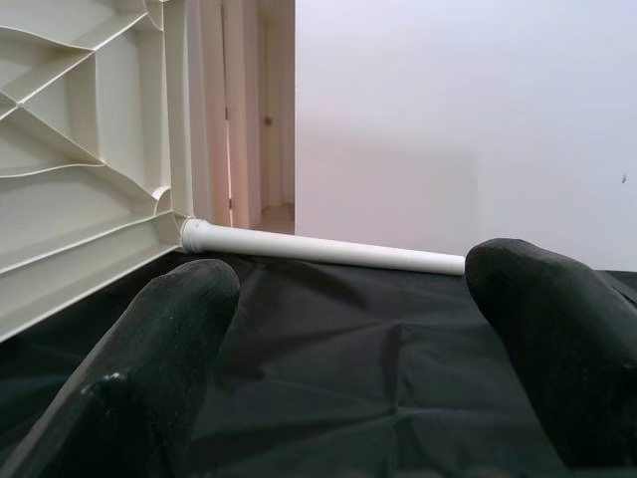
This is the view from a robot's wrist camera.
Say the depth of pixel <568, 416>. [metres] 0.066 m.
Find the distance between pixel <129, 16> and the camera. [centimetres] 39.6 cm.
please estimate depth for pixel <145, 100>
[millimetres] 441 mm.
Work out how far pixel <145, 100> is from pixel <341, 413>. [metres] 0.382 m.
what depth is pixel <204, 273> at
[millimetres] 85 mm.
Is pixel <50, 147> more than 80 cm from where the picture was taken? Nope.
